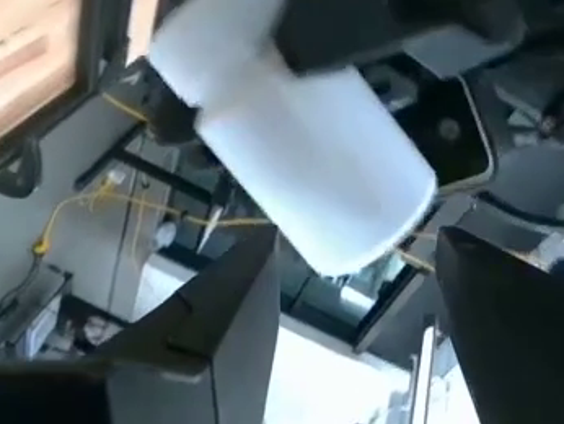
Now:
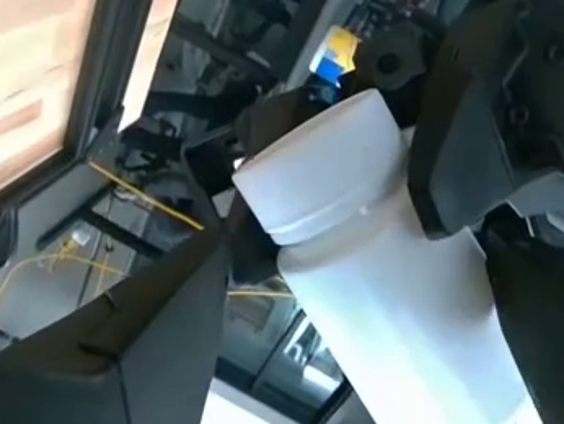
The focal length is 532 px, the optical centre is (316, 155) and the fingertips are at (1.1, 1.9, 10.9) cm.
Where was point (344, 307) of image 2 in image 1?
[249, 151]
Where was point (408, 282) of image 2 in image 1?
[299, 120]
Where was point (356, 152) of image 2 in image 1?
[236, 15]
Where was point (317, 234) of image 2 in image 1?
[215, 93]
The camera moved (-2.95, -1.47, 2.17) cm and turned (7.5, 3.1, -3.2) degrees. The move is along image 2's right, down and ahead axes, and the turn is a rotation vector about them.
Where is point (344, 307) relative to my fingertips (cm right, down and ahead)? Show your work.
In image 1: (249, 151)
Lens distortion: small
With the camera's turn undone = (249, 151) rotated by (-7.5, -3.1, 3.2) degrees = (217, 217)
Shift in x = 217 - 344 = -127 px
Pixels from centre = 217 - 316 = -99 px
Depth = (focal length * move right - pixels from centre * move ahead) / shift = (532 * (-2.95) - (-99) * 2.17) / (-127) = (-1569.4 - (-214.83)) / (-127) = -1354.57 / (-127) = 10.7 cm
Right of the camera = (x - centre x) * depth / focal length = (344 - 316) * 10.7 / 532 = 0.6 cm
Down from the camera = (y - centre y) * depth / focal length = (307 - 155) * 10.7 / 532 = 3.1 cm
From the fingertips = (right, down, depth) - fingertips = (0.6, 3.1, 10.7) - (1.1, 1.9, 10.9) = (-0.5, 1.2, -0.2) cm
If I closed now, would that point be between the fingertips? maybe
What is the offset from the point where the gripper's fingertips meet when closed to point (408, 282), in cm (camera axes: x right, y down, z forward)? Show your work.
In image 1: (299, 120)
Lens distortion: small
With the camera's turn undone = (299, 120) rotated by (-7.5, -3.1, 3.2) degrees = (270, 188)
Shift in x = 270 - 408 = -138 px
Pixels from centre = 270 - 316 = -46 px
Depth = (focal length * move right - pixels from centre * move ahead) / shift = (532 * (-2.95) - (-46) * 2.17) / (-138) = (-1569.4 - (-99.82)) / (-138) = -1469.58 / (-138) = 10.6 cm
Right of the camera = (x - centre x) * depth / focal length = (408 - 316) * 10.6 / 532 = 1.8 cm
Down from the camera = (y - centre y) * depth / focal length = (282 - 155) * 10.6 / 532 = 2.5 cm
From the fingertips = (right, down, depth) - fingertips = (1.8, 2.5, 10.6) - (1.1, 1.9, 10.9) = (0.7, 0.6, -0.3) cm
If I closed now, would that point be between the fingertips? yes
